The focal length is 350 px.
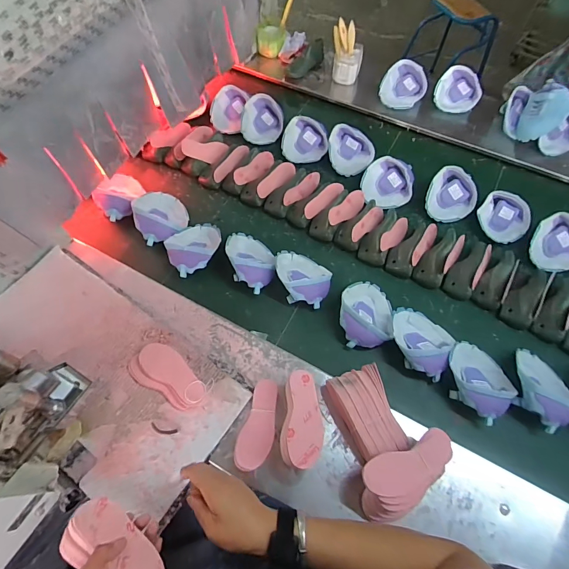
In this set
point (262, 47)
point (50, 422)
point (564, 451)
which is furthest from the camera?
point (262, 47)

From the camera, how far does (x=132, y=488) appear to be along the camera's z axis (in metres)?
0.59

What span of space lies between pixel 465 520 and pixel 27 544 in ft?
2.29

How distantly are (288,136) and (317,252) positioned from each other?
0.38m

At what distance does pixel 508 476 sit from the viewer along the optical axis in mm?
607

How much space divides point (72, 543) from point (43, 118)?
0.71m

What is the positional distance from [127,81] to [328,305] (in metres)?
0.69

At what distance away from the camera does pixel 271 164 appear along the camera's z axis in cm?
96.9

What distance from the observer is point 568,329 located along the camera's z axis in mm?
754

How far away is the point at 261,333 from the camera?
0.76 m

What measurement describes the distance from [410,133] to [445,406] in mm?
820

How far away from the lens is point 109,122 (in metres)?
0.79

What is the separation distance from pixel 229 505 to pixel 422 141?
1.09 m

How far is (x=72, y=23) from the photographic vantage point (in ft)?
2.09

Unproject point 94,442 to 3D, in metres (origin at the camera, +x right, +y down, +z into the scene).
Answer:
(-0.342, 0.285, 0.626)

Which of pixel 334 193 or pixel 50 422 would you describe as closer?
pixel 50 422

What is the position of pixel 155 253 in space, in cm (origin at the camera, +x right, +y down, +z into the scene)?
(-32.4, -7.7, 87.2)

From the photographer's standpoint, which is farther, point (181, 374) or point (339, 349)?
point (339, 349)

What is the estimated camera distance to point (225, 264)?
80.7 centimetres

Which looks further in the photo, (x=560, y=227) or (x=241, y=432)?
(x=560, y=227)

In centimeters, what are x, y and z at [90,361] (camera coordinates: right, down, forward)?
(-38.7, 15.3, 69.3)

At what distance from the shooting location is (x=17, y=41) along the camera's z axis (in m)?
0.58

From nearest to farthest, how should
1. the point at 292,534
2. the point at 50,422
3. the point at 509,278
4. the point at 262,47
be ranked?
the point at 292,534 < the point at 50,422 < the point at 509,278 < the point at 262,47
